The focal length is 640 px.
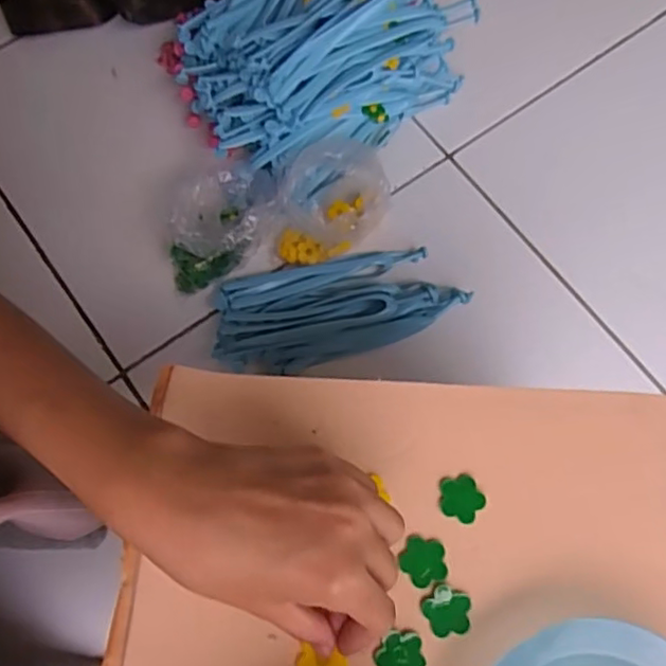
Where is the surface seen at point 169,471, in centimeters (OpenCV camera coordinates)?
(-6.4, 5.5, 25.5)

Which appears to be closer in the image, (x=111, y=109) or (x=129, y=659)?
(x=129, y=659)

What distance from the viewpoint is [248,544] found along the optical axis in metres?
0.246

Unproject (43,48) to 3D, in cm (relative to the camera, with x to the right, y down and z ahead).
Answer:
(-31.2, -30.8, 69.5)

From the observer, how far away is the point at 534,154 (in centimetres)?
69.3

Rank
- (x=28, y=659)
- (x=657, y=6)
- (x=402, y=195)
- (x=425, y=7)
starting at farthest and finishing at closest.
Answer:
(x=657, y=6) → (x=402, y=195) → (x=425, y=7) → (x=28, y=659)

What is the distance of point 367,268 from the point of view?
2.043ft

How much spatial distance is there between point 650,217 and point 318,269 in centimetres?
36.1

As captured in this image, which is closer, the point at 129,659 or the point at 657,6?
the point at 129,659

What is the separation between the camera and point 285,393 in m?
0.345

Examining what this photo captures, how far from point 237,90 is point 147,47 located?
170 mm

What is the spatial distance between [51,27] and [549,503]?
26.56 inches

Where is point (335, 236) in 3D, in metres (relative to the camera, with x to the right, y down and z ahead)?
(0.002, -0.089, 0.593)

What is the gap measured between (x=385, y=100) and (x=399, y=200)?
0.102m

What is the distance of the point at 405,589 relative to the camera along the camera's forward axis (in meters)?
0.317

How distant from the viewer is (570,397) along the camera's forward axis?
34.6cm

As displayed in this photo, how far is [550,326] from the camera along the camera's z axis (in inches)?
25.19

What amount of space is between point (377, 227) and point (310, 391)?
340 millimetres

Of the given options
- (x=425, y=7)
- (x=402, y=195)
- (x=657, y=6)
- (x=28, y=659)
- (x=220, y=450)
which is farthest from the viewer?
(x=657, y=6)

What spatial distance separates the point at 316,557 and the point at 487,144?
0.558 m

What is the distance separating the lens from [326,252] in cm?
62.1

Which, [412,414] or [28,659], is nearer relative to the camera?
[412,414]

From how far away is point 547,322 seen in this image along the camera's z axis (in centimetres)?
64.1
